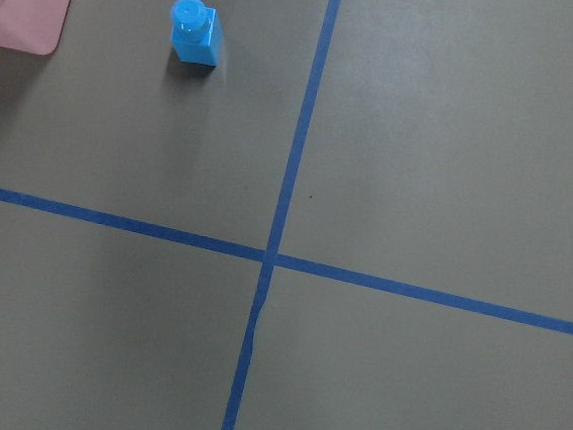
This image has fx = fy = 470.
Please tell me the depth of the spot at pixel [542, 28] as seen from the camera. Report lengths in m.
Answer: approx. 0.399 metres
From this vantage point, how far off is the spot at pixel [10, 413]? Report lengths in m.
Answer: approx. 0.373 metres
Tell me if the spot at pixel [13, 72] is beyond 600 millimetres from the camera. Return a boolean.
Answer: false
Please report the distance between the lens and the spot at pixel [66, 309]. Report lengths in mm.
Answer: approx. 379 millimetres
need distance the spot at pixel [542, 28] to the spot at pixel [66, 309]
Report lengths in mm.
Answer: approx. 465 millimetres
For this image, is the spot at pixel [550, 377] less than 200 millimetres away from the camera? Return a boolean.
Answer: false
